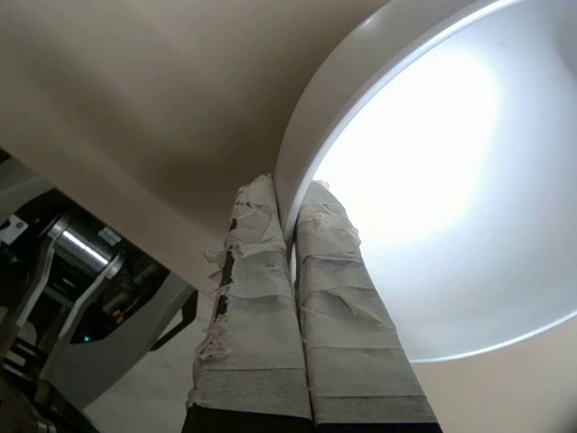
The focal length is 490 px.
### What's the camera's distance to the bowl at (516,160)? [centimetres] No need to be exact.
14 cm

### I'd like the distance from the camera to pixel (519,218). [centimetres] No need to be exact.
15 cm

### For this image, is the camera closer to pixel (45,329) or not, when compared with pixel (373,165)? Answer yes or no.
no

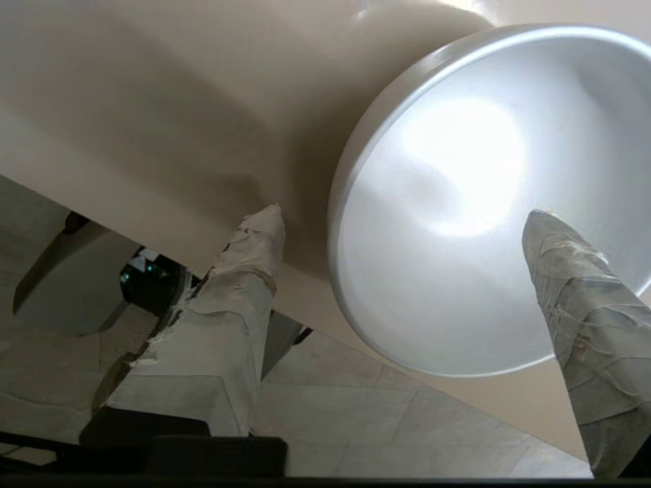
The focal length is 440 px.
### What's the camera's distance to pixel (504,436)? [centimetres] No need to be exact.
190 cm

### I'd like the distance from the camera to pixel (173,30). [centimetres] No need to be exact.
14 cm

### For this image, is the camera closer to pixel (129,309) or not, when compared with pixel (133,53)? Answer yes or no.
no

